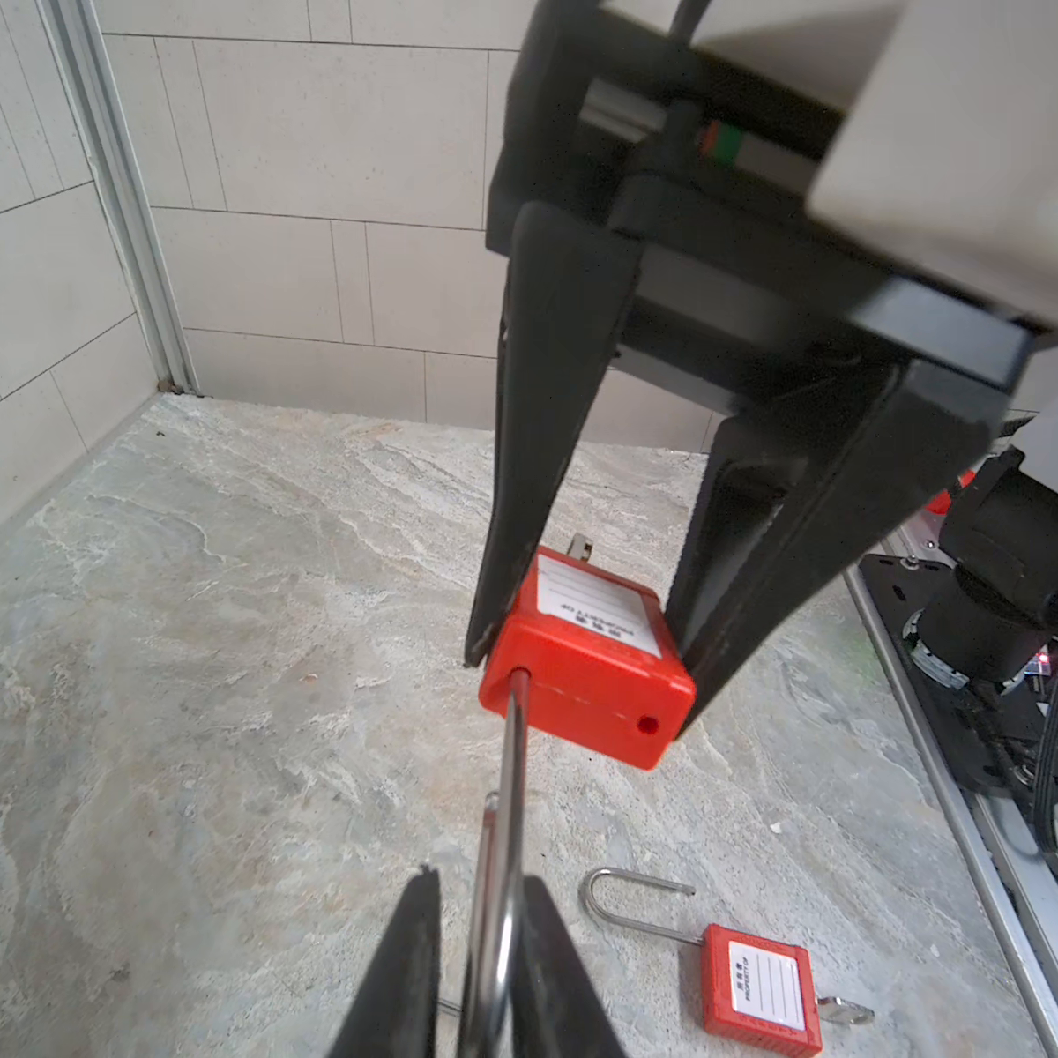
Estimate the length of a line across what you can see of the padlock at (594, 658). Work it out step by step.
True size ≈ 3.8 cm
Edges: (505, 622), (693, 700)
Size in pixels = √((693 − 505)² + (700 − 622)²) = 204 px
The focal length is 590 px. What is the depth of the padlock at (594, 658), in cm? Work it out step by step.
Distance from the camera = focal length × true size ÷ size in pixels = 590 × 3.8 ÷ 204 = 11.0 cm
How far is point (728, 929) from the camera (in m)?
0.288
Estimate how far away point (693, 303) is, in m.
0.104
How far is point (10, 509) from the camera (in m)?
0.549
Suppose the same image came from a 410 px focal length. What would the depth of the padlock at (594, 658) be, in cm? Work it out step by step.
Distance from the camera = focal length × true size ÷ size in pixels = 410 × 3.8 ÷ 204 = 7.6 cm
